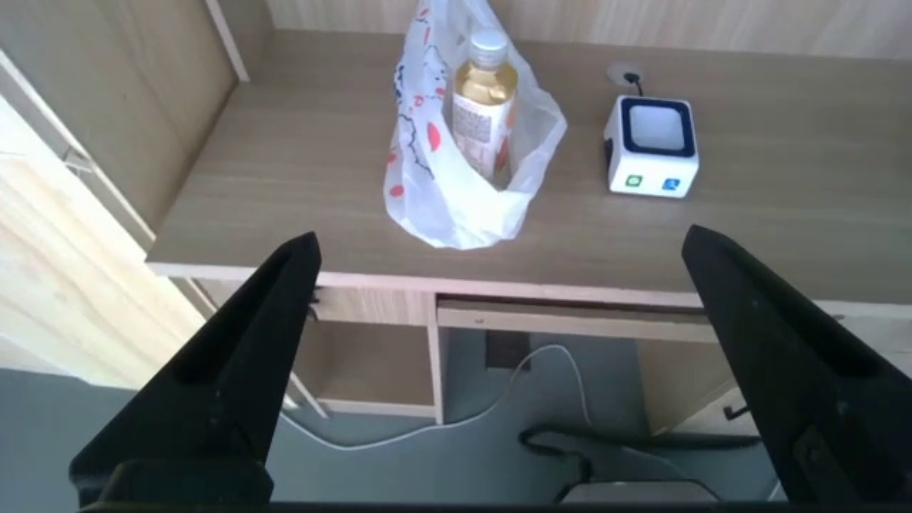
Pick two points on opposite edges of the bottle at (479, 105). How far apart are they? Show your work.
Physical span ≈ 6.4 cm
Edges: (454, 103), (513, 109)
Apparent span = √((513 − 454)² + (109 − 103)²) = 59 px
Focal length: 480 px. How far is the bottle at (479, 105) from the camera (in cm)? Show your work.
Distance = focal length × physical span ÷ apparent span = 480 × 6.4 ÷ 59 = 52.1 cm
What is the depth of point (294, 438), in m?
1.109
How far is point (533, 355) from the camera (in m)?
1.237
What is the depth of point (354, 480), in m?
1.058
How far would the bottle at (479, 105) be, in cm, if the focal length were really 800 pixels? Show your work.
Distance = focal length × physical span ÷ apparent span = 800 × 6.4 ÷ 59 = 86.8 cm
